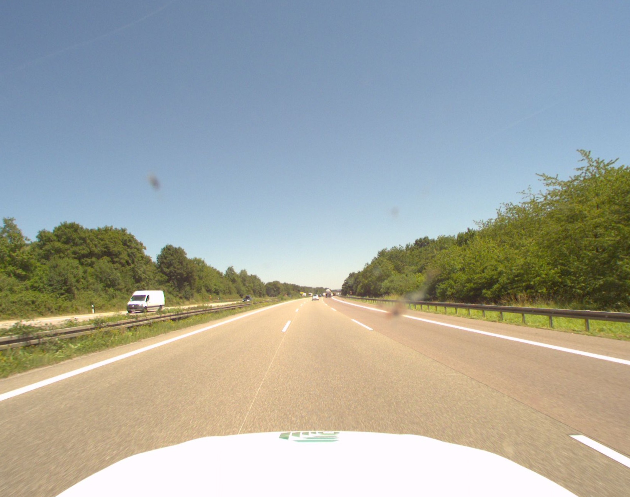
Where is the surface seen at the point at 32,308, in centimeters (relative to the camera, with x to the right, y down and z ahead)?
(-2963, 631, 3749)

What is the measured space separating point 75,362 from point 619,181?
85.4 ft

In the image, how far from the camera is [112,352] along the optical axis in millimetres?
10428

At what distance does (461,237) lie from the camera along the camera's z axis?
69.7 metres

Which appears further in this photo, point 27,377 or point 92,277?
point 92,277

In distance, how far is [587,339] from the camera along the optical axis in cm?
1118

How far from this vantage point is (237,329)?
56.3 feet

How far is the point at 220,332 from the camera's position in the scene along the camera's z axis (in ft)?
51.2

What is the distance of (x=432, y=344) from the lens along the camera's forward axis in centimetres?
1084

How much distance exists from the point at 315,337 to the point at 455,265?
3354 centimetres

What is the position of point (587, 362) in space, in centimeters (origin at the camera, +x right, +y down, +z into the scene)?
(566, 236, 768)

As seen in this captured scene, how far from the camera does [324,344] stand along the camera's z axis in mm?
11150

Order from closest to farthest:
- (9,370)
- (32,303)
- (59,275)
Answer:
(9,370) < (32,303) < (59,275)

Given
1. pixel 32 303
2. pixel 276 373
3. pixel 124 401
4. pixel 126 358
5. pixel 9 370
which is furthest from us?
pixel 32 303

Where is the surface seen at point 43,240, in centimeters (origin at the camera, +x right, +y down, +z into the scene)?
(-4300, -117, 5796)

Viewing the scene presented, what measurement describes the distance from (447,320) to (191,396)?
16.8 metres

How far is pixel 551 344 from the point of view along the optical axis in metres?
10.6

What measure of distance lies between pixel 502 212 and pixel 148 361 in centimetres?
4323

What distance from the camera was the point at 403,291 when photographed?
6001 cm

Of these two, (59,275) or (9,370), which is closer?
(9,370)

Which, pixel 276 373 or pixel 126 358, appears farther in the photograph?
pixel 126 358

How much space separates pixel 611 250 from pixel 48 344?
81.7ft

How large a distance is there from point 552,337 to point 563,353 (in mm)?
3636
